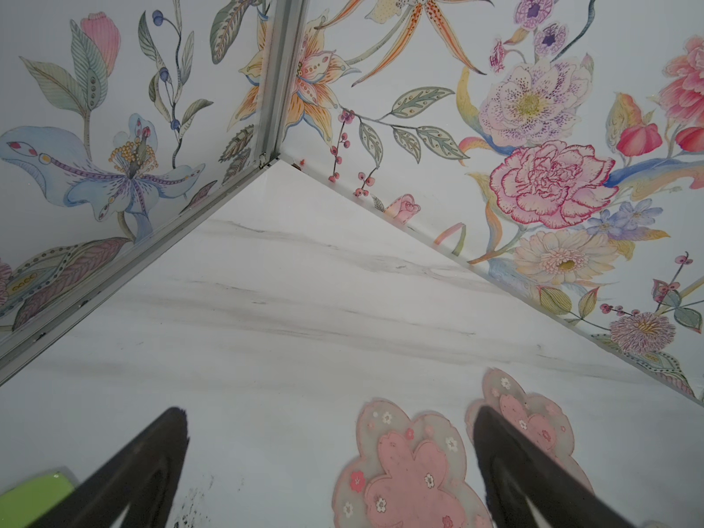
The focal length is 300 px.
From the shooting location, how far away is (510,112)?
429 mm

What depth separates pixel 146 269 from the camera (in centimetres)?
31.0

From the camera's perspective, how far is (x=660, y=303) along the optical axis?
20.42 inches

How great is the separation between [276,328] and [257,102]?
0.36m

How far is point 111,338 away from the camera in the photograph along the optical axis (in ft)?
0.85

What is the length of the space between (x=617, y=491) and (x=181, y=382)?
49.4cm

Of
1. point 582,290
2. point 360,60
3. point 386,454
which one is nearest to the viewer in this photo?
point 386,454

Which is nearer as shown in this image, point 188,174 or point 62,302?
point 62,302

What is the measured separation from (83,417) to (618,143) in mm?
649

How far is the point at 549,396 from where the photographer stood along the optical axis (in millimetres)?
422

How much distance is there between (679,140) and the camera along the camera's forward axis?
39.6 centimetres

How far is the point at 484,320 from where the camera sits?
465 mm

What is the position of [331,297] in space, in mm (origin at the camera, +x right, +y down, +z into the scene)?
(-28, 40, 382)

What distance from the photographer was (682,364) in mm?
569

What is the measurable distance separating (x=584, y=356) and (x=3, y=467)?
2.239 feet

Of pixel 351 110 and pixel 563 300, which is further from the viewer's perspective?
pixel 563 300

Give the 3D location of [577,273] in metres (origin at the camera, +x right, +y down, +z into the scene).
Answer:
(0.376, 0.014, 0.528)

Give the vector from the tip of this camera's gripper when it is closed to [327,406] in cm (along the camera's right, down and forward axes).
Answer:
(-1.8, 8.5, 20.5)

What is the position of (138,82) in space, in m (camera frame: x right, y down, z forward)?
(-0.211, -0.167, 0.273)

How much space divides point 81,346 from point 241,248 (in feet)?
0.60

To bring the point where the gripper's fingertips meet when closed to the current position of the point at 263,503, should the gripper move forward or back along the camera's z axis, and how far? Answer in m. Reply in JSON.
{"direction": "forward", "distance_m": 0.141}

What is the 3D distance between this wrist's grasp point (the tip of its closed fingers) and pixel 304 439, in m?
0.21

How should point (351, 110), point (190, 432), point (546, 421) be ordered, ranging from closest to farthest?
point (190, 432)
point (546, 421)
point (351, 110)

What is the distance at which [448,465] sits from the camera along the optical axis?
31.1 cm

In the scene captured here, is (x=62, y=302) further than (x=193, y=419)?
Yes

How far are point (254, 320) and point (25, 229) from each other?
0.22 meters

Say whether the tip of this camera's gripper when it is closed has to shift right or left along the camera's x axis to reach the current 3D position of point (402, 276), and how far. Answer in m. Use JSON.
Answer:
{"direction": "right", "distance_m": 0.083}
